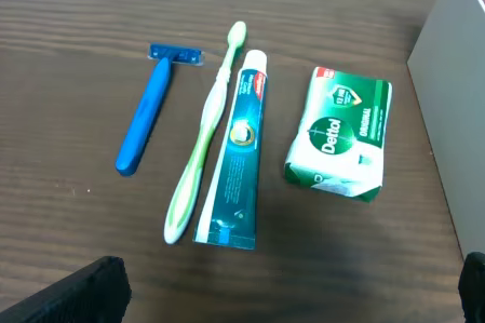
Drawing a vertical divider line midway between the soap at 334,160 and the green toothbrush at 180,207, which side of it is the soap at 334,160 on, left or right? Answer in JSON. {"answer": "right"}
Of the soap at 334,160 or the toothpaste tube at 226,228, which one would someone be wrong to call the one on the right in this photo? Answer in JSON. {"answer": "the toothpaste tube"}
